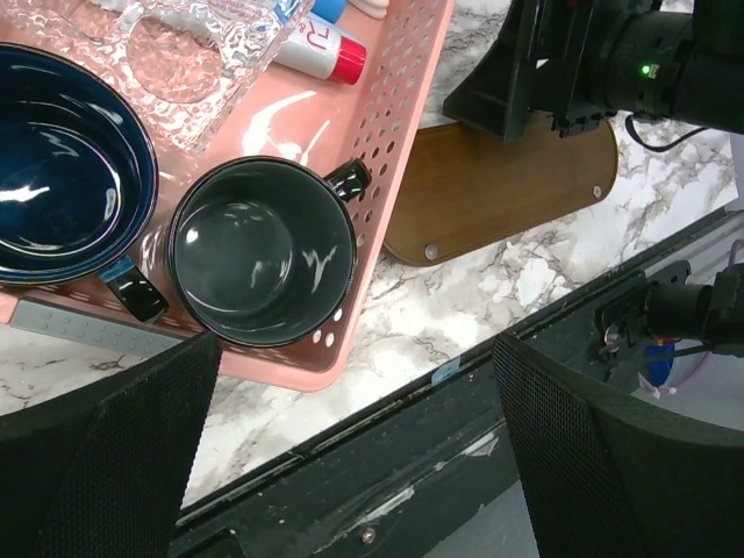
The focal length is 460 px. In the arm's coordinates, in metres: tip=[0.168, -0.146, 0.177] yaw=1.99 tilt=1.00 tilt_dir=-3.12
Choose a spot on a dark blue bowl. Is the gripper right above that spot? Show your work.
Dark blue bowl: pixel (78, 165)
Spot straight below the gripper: (238, 318)
Offset right in the image ~ -0.083 m
Offset up in the image ~ 0.083 m
Image right, in the arm's axes = (cos(yaw), sin(yaw)) = (cos(1.99), sin(1.99)) = (-0.407, 0.913)
Image up, in the arm's axes = (-sin(yaw), cos(yaw)) = (-0.913, -0.407)
Move = offset right * image right + offset up * image up = -0.083 * (-0.407, 0.913) + 0.083 * (-0.913, -0.407) = (-0.042, -0.110) m
New position = tip + move = (0.168, -0.146) + (-0.042, -0.110) = (0.126, -0.256) m
Distance to move = sqrt((-0.042)**2 + (-0.110)**2) = 0.118 m
Lined up (within 0.02 m)? 0.118 >= 0.02, so no
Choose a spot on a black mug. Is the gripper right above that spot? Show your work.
Black mug: pixel (262, 241)
Spot straight below the gripper: (238, 318)
Offset right in the image ~ 0.015 m
Offset up in the image ~ 0.049 m
Image right, in the arm's axes = (cos(yaw), sin(yaw)) = (cos(1.99), sin(1.99)) = (-0.407, 0.913)
Image up, in the arm's axes = (-sin(yaw), cos(yaw)) = (-0.913, -0.407)
Move = offset right * image right + offset up * image up = 0.015 * (-0.407, 0.913) + 0.049 * (-0.913, -0.407) = (-0.051, -0.006) m
New position = tip + move = (0.168, -0.146) + (-0.051, -0.006) = (0.117, -0.152) m
Distance to move = sqrt((-0.051)**2 + (-0.006)**2) = 0.051 m
Lined up (within 0.02 m)? 0.051 >= 0.02, so no
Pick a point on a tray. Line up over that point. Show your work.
Tray: pixel (303, 119)
Spot straight below the gripper: (238, 318)
Offset right in the image ~ 0.049 m
Offset up in the image ~ 0.137 m
Image right, in the arm's axes = (cos(yaw), sin(yaw)) = (cos(1.99), sin(1.99)) = (-0.407, 0.913)
Image up, in the arm's axes = (-sin(yaw), cos(yaw)) = (-0.913, -0.407)
Move = offset right * image right + offset up * image up = 0.049 * (-0.407, 0.913) + 0.137 * (-0.913, -0.407) = (-0.145, -0.011) m
New position = tip + move = (0.168, -0.146) + (-0.145, -0.011) = (0.023, -0.157) m
Distance to move = sqrt((-0.145)**2 + (-0.011)**2) = 0.145 m
Lined up before the move (within 0.02 m)? 0.145 >= 0.02, so no
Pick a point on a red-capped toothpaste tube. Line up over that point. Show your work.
Red-capped toothpaste tube: pixel (319, 51)
Spot straight below the gripper: (238, 318)
Offset right in the image ~ 0.046 m
Offset up in the image ~ 0.169 m
Image right, in the arm's axes = (cos(yaw), sin(yaw)) = (cos(1.99), sin(1.99)) = (-0.407, 0.913)
Image up, in the arm's axes = (-sin(yaw), cos(yaw)) = (-0.913, -0.407)
Move = offset right * image right + offset up * image up = 0.046 * (-0.407, 0.913) + 0.169 * (-0.913, -0.407) = (-0.173, -0.027) m
New position = tip + move = (0.168, -0.146) + (-0.173, -0.027) = (-0.005, -0.173) m
Distance to move = sqrt((-0.173)**2 + (-0.027)**2) = 0.175 m
Lined up before the move (within 0.02 m)? 0.175 >= 0.02, so no
